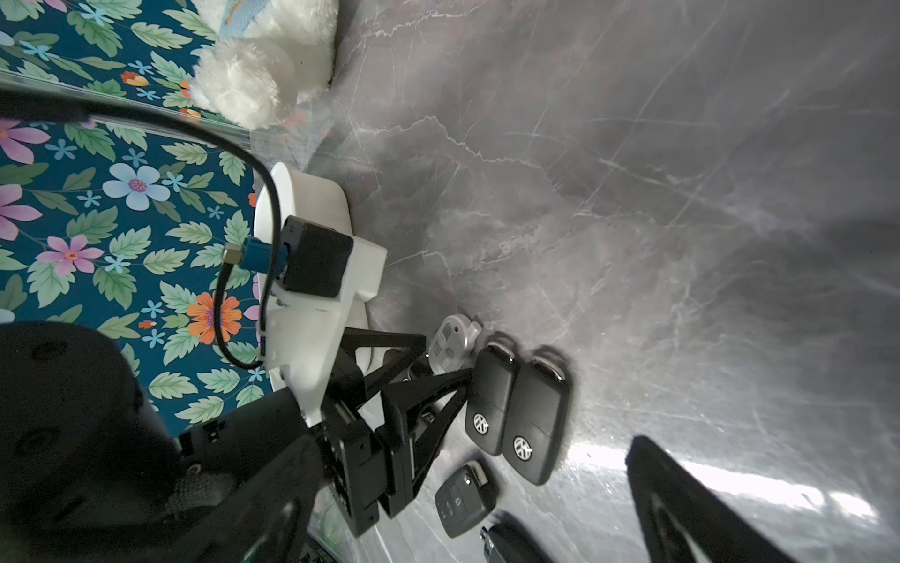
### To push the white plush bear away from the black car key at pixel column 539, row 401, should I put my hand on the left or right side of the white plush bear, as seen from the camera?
right

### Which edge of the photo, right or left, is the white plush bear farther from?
right

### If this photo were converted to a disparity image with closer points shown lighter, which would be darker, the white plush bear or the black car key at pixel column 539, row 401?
the white plush bear

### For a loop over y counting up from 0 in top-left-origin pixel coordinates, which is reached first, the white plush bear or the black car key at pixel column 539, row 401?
the white plush bear

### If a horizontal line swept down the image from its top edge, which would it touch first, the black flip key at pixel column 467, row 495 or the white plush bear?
the white plush bear

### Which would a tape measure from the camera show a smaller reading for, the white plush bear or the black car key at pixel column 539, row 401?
the black car key

